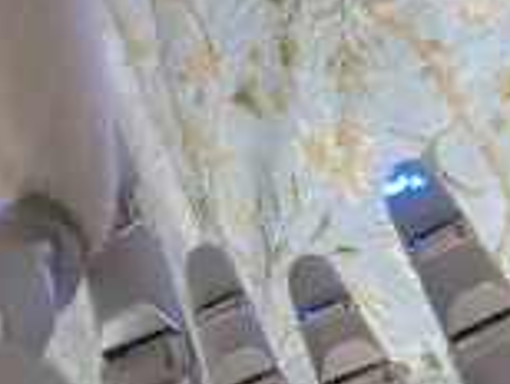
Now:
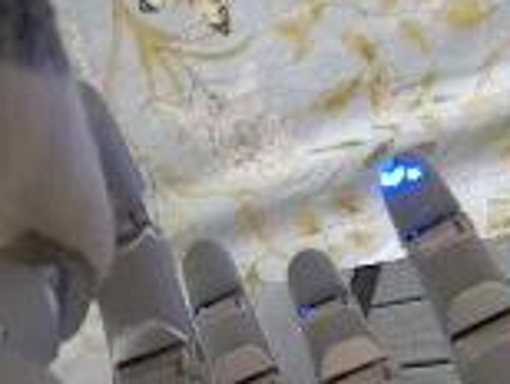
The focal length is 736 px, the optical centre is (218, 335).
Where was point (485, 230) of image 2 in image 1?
out of view
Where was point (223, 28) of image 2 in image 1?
out of view
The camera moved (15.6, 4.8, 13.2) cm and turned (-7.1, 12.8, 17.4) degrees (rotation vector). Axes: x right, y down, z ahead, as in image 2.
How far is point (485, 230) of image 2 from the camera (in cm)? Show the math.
In image 1: out of view, so can't triangulate
Depth by eye ≈ 67.5 cm
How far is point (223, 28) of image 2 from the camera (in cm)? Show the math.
In image 1: out of view, so can't triangulate
Depth by eye ≈ 62.4 cm
